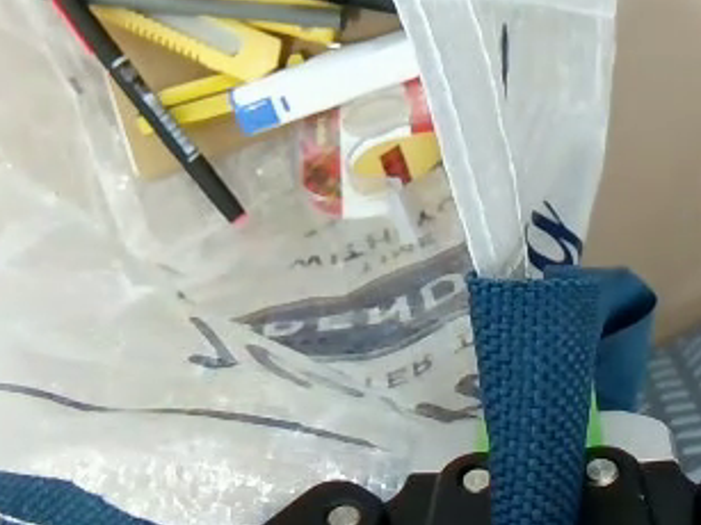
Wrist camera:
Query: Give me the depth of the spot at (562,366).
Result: The camera is 10.1 cm from the spot at (562,366).
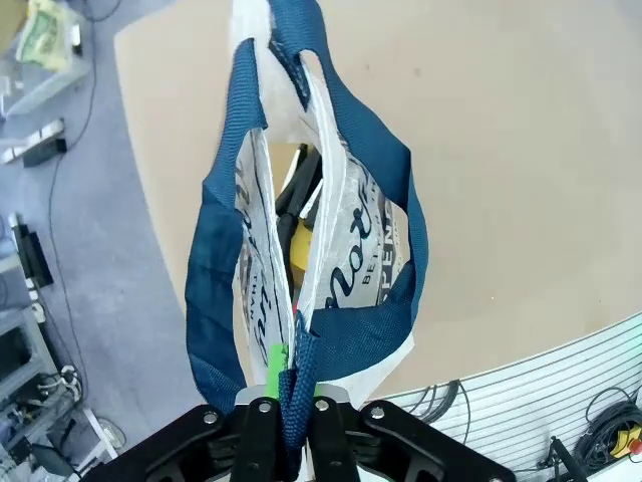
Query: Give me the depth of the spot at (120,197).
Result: The camera is 127.4 cm from the spot at (120,197).
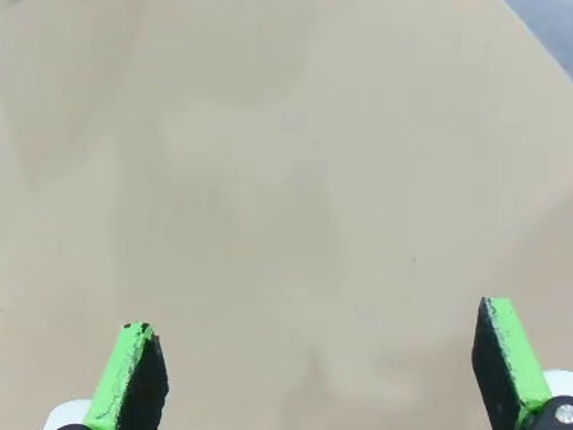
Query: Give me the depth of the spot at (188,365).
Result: The camera is 42.7 cm from the spot at (188,365).
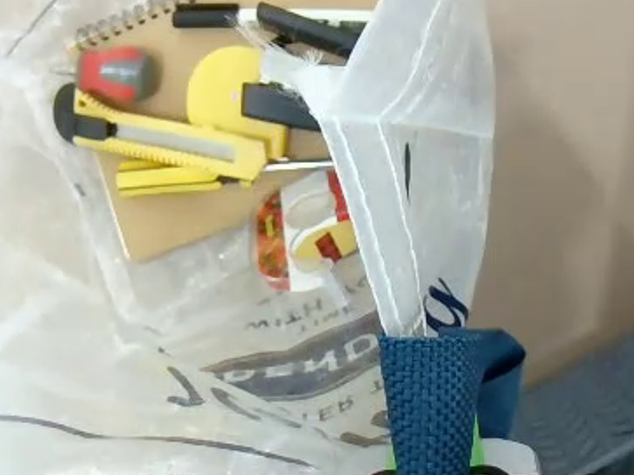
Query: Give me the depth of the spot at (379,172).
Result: The camera is 9.9 cm from the spot at (379,172).
